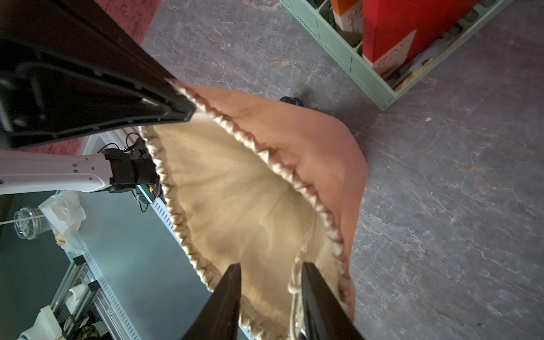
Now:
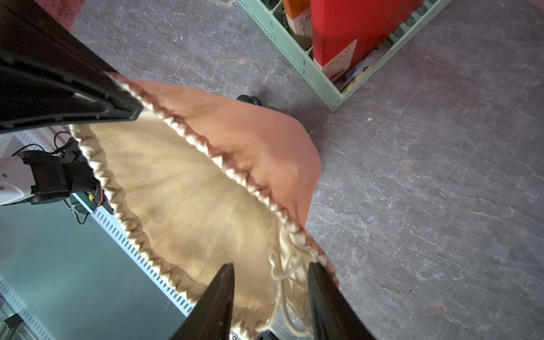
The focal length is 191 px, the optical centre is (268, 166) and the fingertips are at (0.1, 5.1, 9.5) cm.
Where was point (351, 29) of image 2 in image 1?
[409, 19]
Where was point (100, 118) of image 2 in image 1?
[161, 120]
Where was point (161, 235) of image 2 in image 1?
[201, 231]
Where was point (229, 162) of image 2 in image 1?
[275, 157]
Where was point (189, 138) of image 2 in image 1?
[237, 134]
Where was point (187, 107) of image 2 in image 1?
[234, 110]
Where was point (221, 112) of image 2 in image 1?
[264, 114]
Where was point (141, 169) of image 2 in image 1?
[195, 166]
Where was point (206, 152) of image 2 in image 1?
[253, 147]
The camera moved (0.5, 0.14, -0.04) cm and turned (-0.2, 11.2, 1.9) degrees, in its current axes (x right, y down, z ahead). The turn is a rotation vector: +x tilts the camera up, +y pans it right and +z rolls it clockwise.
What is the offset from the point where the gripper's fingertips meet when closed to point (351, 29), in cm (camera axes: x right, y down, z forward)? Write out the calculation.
Match in image 1: (409, 19)
Lens distortion: small
With the camera's turn undone = (409, 19) rotated by (0.2, -11.2, -1.9) degrees = (354, 30)
Parallax in x = 354 - 351 = 3 px, too small to triangulate
Estimated depth ~ 23.5 cm
Right of the camera ~ 10.2 cm
Down from the camera ~ -15.7 cm
From the fingertips = (right, down, depth) - fingertips = (10.2, -15.7, 23.5) - (0.1, 5.1, 9.5) = (10.1, -20.8, 14.0) cm
Between the fingers? no
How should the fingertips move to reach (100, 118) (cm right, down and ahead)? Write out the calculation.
Match in image 1: (161, 120)
Lens distortion: small
With the camera's turn undone = (161, 120) rotated by (0.2, -11.2, -1.9) degrees = (103, 117)
Parallax in x = 103 - 100 = 3 px, too small to triangulate
Estimated depth ~ 9.9 cm
Right of the camera ~ -8.7 cm
Down from the camera ~ -2.3 cm
From the fingertips = (right, down, depth) - fingertips = (-8.7, -2.3, 9.9) - (0.1, 5.1, 9.5) = (-8.8, -7.4, 0.4) cm
Between the fingers? no
